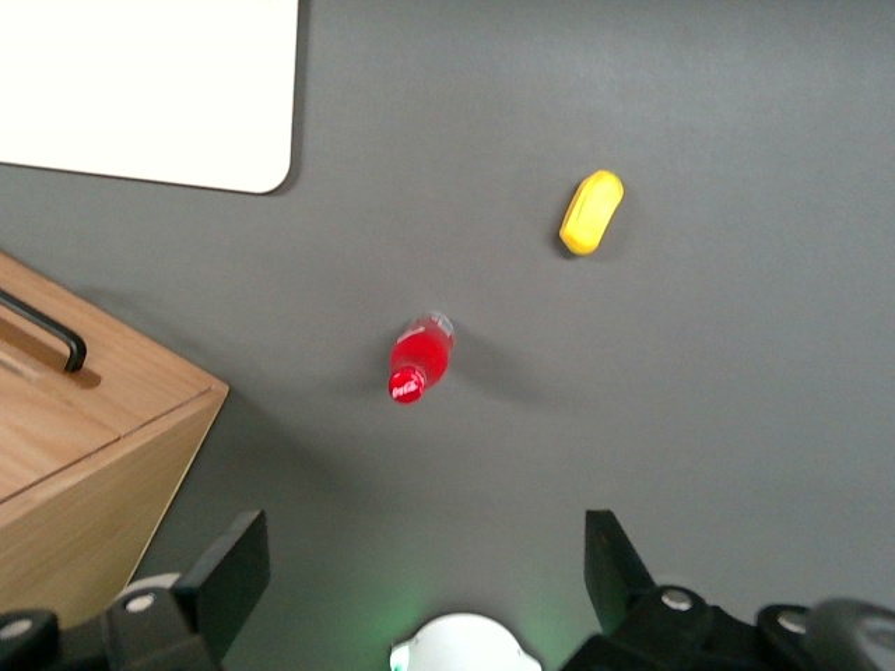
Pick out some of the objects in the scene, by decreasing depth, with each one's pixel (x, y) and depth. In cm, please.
- white board: [192, 92], 54.0 cm
- yellow plastic object: [596, 199], 50.1 cm
- red soda bottle: [420, 355], 45.1 cm
- wooden drawer box: [92, 459], 40.6 cm

